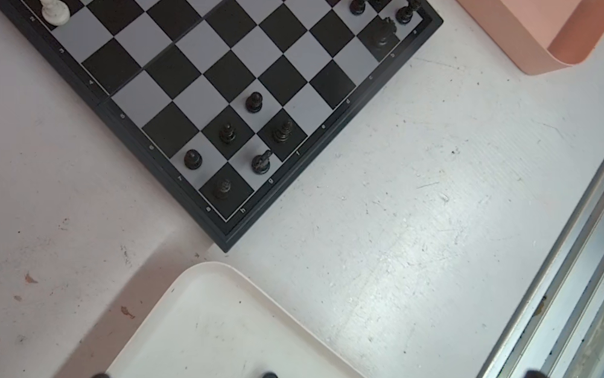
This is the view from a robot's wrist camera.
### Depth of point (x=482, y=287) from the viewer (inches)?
13.2 in

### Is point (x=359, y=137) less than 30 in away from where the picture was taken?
yes

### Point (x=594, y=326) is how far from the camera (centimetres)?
35.2 cm

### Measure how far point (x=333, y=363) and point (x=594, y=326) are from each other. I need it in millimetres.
239 mm

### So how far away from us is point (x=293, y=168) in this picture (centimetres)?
29.3 cm

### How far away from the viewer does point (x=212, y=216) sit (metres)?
0.280 m

